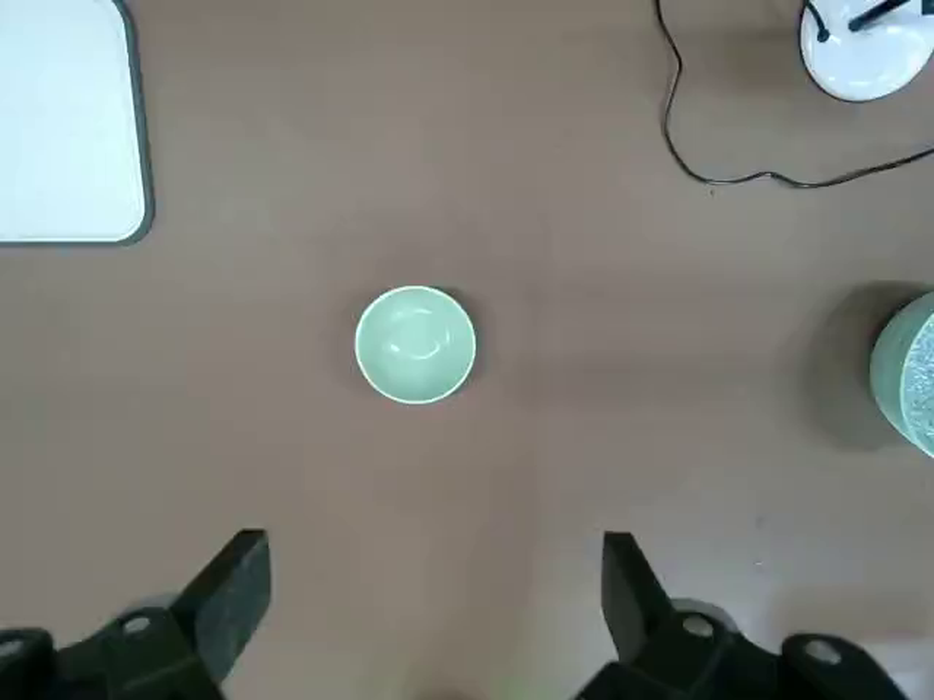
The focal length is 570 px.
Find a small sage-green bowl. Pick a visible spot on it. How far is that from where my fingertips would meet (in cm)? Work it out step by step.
Where the fingertips would meet: pixel (439, 541), depth: about 15.6 cm
Small sage-green bowl: pixel (416, 343), depth: about 60.0 cm
Forward = object depth - fingertip depth = 60.0 - 15.6 = 44.4 cm
Right of the fingertips: about -4.8 cm
Down from the fingertips: about -6.6 cm
Straight-line distance = sqrt(forward^2 + right^2 + down^2) = sqrt(44.4^2 + (-4.8)^2 + (-6.6)^2) = 45.1 cm
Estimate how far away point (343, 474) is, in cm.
64.7
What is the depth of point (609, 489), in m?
0.663
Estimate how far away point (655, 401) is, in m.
0.644
